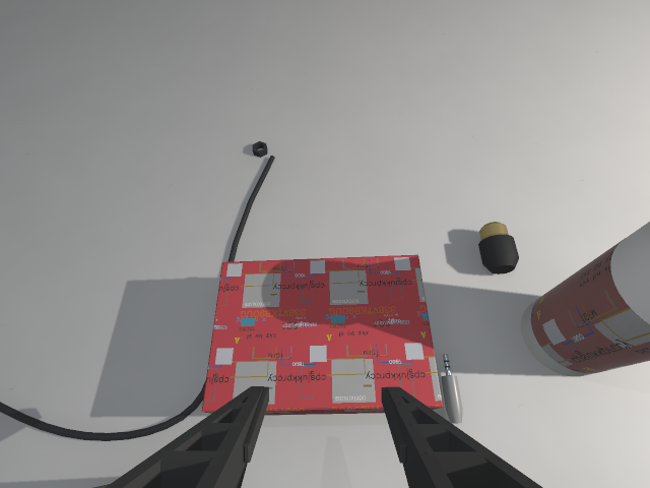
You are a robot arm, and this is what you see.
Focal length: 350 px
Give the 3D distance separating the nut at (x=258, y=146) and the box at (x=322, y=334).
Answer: My estimate is 20.8 cm.
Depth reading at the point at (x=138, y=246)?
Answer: Somewhere near 28.8 cm.
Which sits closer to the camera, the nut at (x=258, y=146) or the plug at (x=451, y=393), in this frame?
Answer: The plug is closer.
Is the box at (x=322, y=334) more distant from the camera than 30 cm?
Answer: no
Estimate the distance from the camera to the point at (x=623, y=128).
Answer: Roughly 32.0 cm from the viewpoint.
